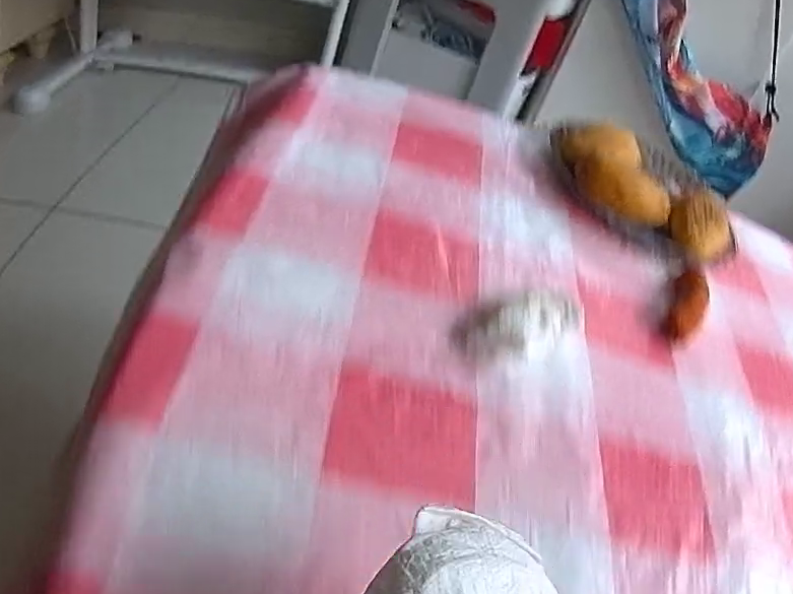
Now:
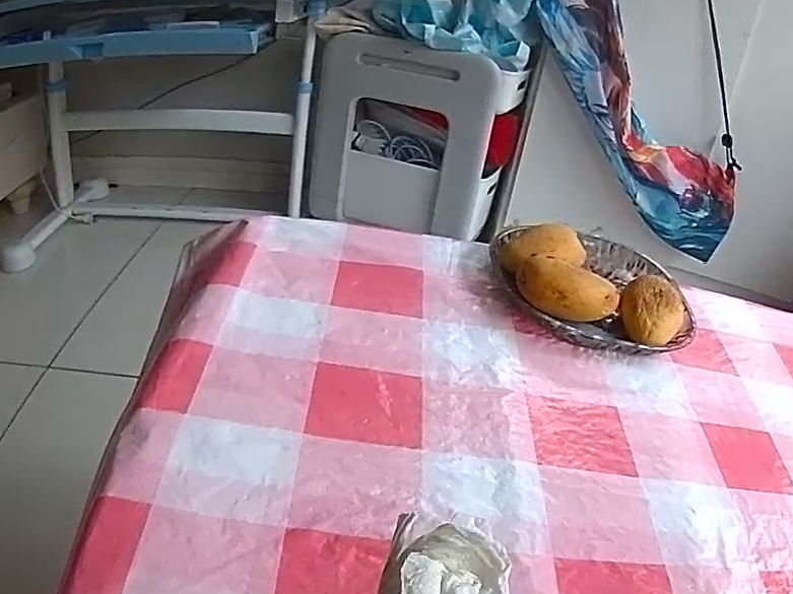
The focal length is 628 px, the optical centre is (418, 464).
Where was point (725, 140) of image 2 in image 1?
[768, 89]
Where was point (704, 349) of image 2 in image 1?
[739, 272]
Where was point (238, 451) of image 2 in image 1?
[295, 282]
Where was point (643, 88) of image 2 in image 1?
[696, 23]
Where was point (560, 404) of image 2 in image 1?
[609, 293]
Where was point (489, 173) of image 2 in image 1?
[528, 73]
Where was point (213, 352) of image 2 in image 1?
[271, 186]
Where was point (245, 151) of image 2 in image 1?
[279, 17]
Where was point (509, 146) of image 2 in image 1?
[551, 51]
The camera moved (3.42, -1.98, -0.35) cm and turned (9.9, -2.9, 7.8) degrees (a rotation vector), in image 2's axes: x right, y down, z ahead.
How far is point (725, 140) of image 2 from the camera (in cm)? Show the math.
Match in image 1: (768, 89)
Lens distortion: too large to triangulate
Depth ≈ 108.6 cm
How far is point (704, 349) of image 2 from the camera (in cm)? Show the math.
Match in image 1: (739, 272)
Lens distortion: too large to triangulate
Depth ≈ 41.5 cm
